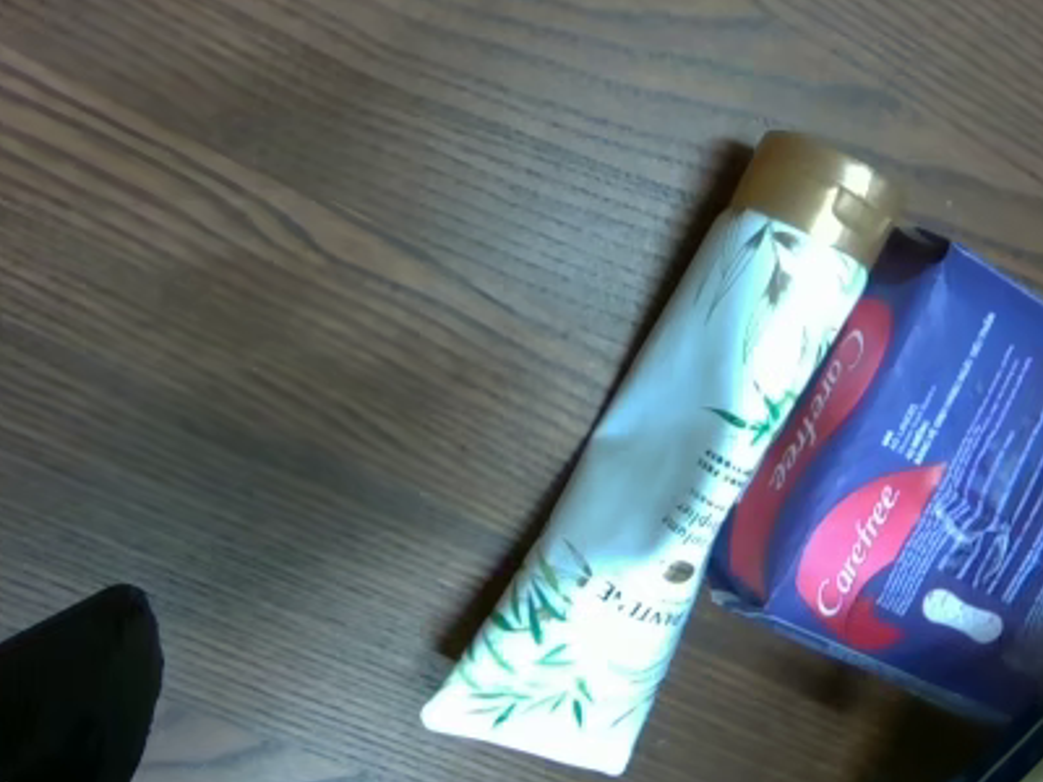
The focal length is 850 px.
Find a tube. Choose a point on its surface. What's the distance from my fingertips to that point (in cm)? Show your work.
Where the fingertips would meet: pixel (580, 638), depth ≈ 9.5 cm
Tube: pixel (548, 692), depth ≈ 26.0 cm
Ahead = object depth − fingertip depth = 26.0 − 9.5 = 16.5 cm
Right of the fingertips ≈ -1.1 cm
Down from the fingertips ≈ 7.5 cm
Straight-line distance = √(ahead² + right² + down²) = √(16.5² + (-1.1)² + 7.5²) = 18.2 cm
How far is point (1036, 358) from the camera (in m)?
0.246
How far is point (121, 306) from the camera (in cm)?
24.7
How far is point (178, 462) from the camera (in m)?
0.255
